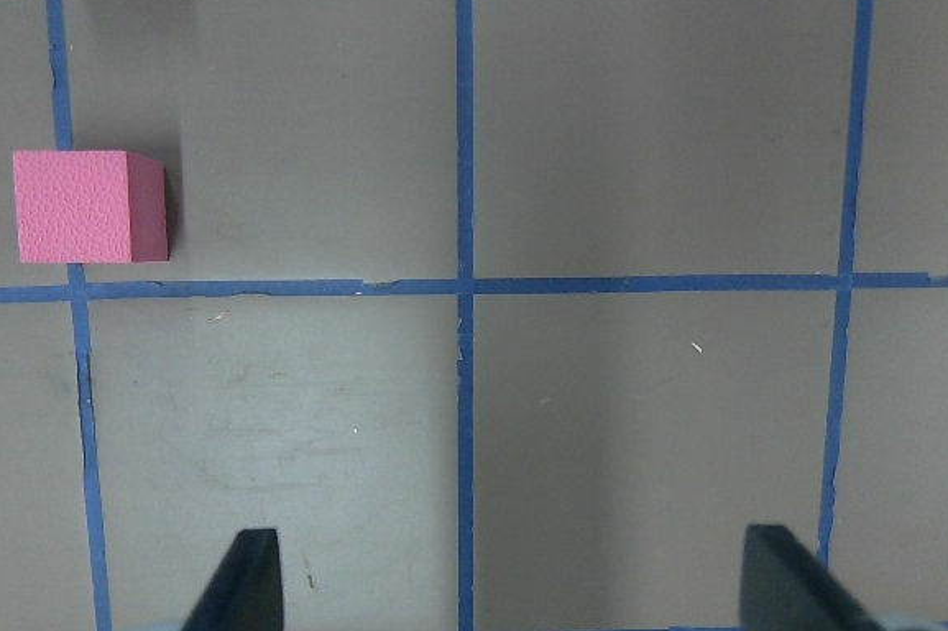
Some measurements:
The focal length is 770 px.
Camera-to-pinkish-red block at (86, 207) range?
a) 40.9 centimeters b) 21.1 centimeters
a

In the real world, how wide is the pinkish-red block at (86, 207)?
a) 8.0 centimeters b) 12.3 centimeters
a

